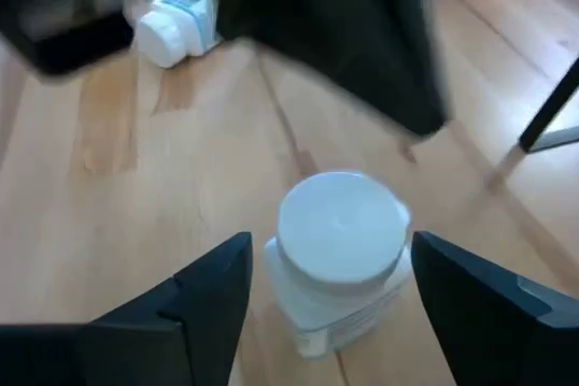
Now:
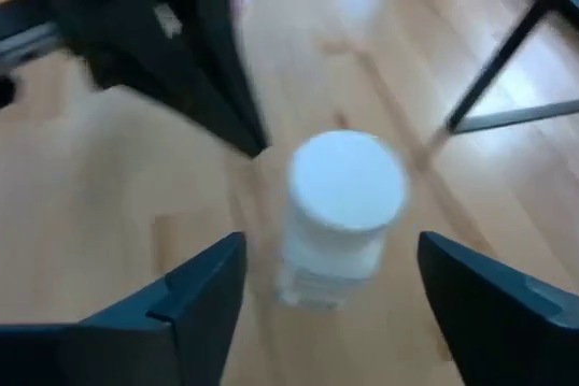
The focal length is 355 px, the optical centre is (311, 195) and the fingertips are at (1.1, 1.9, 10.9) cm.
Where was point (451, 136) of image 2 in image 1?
[526, 155]
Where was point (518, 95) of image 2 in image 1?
out of view
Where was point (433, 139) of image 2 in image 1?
[505, 160]
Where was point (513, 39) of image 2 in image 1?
out of view
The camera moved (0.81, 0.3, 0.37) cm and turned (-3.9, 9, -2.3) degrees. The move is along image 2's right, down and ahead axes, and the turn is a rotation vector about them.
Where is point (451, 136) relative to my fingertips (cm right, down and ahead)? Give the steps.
Same point in image 1: (526, 155)
Lens distortion: small
Without the rotation = (526, 155) rotated by (3.9, -9, 2.3) degrees = (459, 141)
Disparity in x = 459 - 451 = 8 px, too small to triangulate
Depth by eye ~ 24.9 cm
Right of the camera = (x - centre x) * depth / focal length = (451 - 311) * 24.9 / 355 = 9.8 cm
Down from the camera = (y - centre y) * depth / focal length = (136 - 195) * 24.9 / 355 = -4.1 cm
From the fingertips = (right, down, depth) - fingertips = (9.8, -4.1, 24.9) - (1.1, 1.9, 10.9) = (8.7, -6.0, 14.0) cm
If I closed now, would that point be between the fingertips? no
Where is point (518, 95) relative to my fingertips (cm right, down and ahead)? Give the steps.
Same point in image 1: out of view, so can't triangulate
Depth by eye ~ 28.1 cm
Right of the camera ~ 16.6 cm
Down from the camera ~ -8.1 cm
From the fingertips = (right, down, depth) - fingertips = (16.6, -8.1, 28.1) - (1.1, 1.9, 10.9) = (15.5, -10.0, 17.2) cm
If I closed now, would that point be between the fingertips? no
